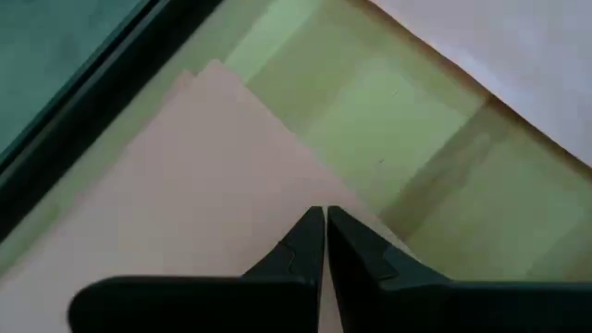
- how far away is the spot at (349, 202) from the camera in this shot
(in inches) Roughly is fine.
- 5 inches
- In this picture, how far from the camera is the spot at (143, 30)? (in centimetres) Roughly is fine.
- 16 centimetres
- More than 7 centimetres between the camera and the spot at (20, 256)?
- yes
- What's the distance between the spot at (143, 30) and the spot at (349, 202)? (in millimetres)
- 145 millimetres
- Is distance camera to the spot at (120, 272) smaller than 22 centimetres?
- yes
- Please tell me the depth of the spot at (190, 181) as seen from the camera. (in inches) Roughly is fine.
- 6 inches
